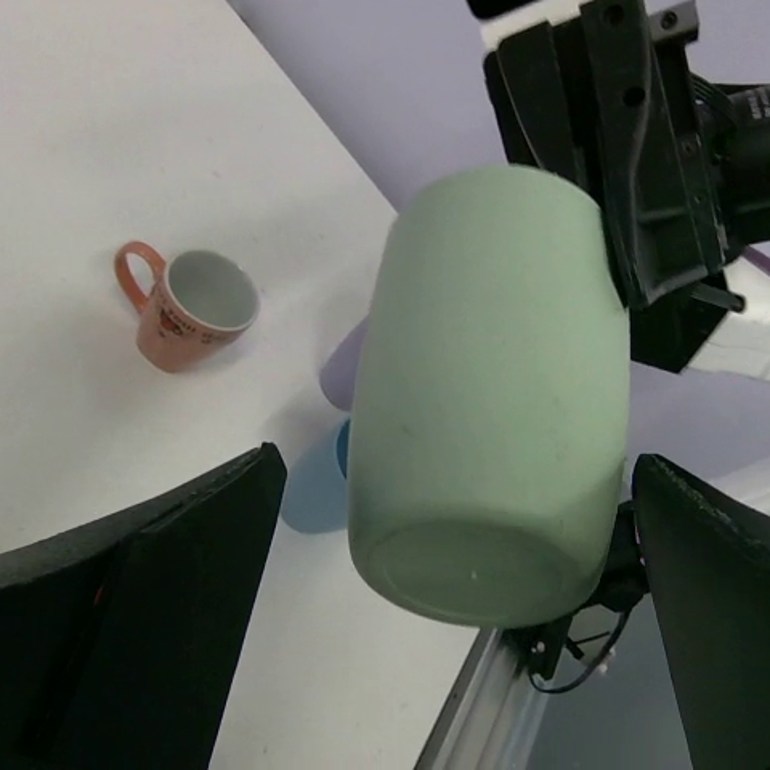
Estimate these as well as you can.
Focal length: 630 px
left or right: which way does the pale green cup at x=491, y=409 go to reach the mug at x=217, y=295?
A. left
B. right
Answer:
A. left
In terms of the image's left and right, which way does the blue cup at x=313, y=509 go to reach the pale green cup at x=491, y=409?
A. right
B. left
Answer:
A. right
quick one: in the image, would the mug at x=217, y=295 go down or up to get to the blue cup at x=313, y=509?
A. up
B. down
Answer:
B. down
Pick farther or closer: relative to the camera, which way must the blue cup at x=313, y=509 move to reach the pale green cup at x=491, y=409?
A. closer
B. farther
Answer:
A. closer
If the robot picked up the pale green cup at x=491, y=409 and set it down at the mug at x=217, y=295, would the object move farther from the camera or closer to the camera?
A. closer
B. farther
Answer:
B. farther
